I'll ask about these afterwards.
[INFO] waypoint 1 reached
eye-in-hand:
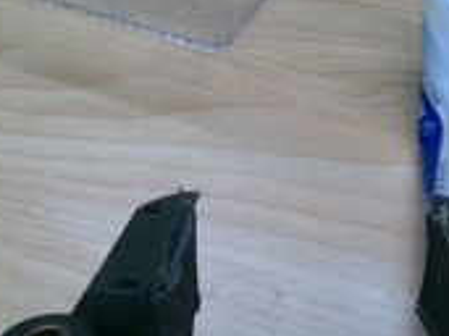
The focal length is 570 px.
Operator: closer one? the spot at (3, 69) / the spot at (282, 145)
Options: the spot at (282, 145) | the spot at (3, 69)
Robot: the spot at (282, 145)
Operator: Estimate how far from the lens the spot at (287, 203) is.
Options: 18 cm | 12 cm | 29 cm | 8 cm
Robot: 18 cm
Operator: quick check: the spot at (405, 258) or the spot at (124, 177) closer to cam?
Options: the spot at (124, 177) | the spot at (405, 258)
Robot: the spot at (405, 258)
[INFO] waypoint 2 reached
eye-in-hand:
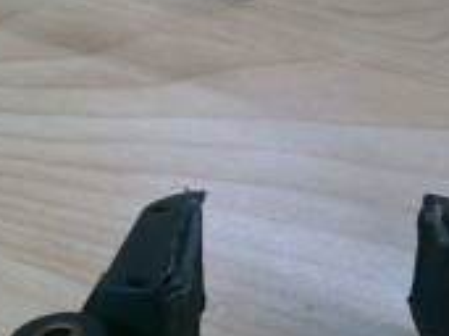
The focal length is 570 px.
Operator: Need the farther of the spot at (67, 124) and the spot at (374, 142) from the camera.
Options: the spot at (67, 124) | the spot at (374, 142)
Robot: the spot at (67, 124)
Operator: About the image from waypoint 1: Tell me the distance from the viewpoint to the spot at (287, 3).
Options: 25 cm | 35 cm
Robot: 25 cm
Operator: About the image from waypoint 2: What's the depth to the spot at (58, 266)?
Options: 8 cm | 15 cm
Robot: 15 cm
